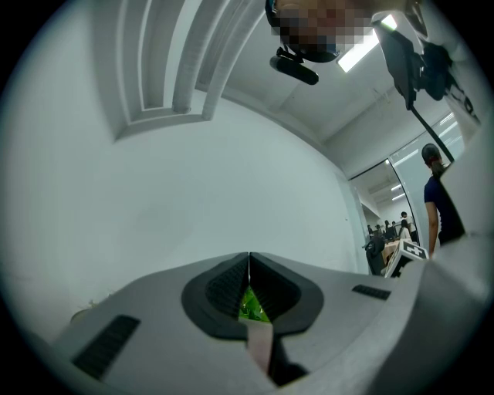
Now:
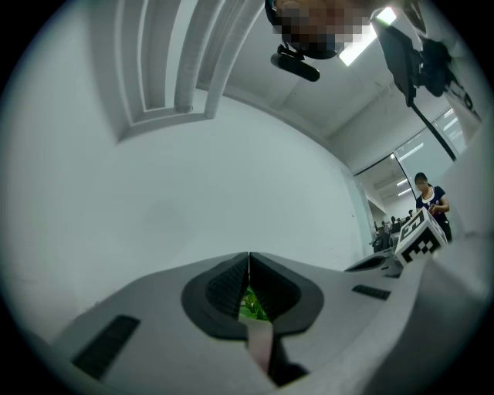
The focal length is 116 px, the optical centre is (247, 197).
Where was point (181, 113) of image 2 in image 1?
[179, 114]
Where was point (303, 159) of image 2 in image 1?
[298, 163]
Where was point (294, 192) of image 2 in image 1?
[288, 195]
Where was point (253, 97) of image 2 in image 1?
[251, 100]
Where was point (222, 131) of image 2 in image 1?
[219, 133]
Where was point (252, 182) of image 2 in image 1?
[246, 184]
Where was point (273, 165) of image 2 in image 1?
[268, 168]
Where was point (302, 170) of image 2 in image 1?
[297, 174]
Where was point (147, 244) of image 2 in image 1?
[142, 243]
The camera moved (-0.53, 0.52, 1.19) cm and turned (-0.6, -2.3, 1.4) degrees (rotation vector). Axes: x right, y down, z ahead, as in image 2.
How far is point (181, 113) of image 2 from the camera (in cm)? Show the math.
In image 1: (179, 114)
Lens distortion: too large to triangulate
Depth by eye ≈ 65.0 cm
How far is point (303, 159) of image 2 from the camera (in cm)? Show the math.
In image 1: (298, 163)
Lens distortion: too large to triangulate
Depth by eye ≈ 110.6 cm
